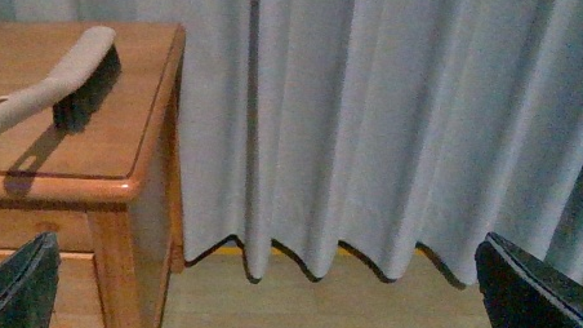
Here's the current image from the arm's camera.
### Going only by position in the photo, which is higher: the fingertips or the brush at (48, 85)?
the brush at (48, 85)

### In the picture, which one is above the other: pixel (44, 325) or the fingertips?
the fingertips

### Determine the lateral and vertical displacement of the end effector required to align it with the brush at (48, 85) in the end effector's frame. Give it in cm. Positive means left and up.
(+16.3, -11.9)

